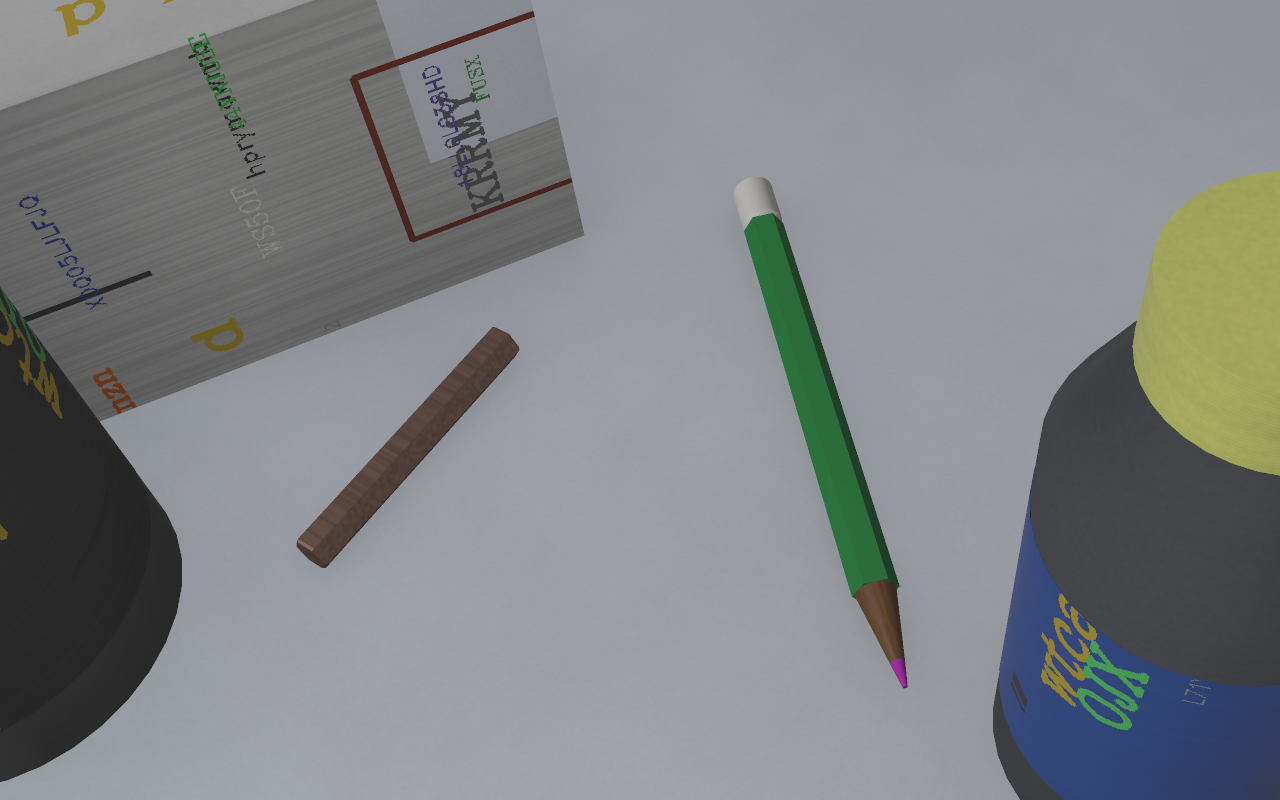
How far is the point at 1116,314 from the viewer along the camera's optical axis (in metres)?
0.277

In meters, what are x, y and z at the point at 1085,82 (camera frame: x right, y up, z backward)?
(0.100, 0.071, -0.317)

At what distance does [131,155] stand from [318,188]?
0.116 ft

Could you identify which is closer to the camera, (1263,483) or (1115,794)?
(1263,483)

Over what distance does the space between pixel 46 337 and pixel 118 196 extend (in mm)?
36

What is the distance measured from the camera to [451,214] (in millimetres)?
288

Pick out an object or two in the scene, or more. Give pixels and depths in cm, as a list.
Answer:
- pencil (823, 420): 26.1 cm

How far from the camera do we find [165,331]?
282mm

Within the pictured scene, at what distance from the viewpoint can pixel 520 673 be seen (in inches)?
9.72

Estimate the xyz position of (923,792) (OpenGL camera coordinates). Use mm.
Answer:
(45, -63, -226)

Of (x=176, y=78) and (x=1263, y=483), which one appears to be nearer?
(x=1263, y=483)

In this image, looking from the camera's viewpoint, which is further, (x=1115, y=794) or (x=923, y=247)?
(x=923, y=247)

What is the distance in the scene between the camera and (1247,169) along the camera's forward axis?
0.969 ft

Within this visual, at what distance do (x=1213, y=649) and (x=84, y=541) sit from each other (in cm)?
17.2

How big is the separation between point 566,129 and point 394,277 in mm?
61

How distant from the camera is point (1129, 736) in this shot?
18.1 centimetres

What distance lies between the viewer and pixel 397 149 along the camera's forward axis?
271mm

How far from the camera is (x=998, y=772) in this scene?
22.6cm
